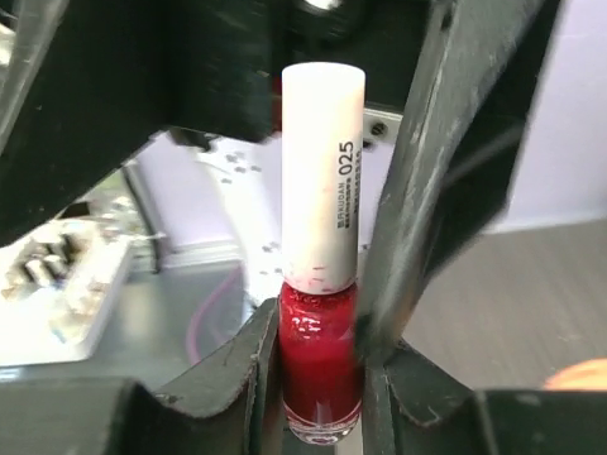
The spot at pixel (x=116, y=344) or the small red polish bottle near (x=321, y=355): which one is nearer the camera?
the small red polish bottle near (x=321, y=355)

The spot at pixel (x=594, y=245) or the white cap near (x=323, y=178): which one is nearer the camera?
the white cap near (x=323, y=178)

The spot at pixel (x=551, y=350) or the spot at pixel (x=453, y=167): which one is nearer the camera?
the spot at pixel (x=453, y=167)

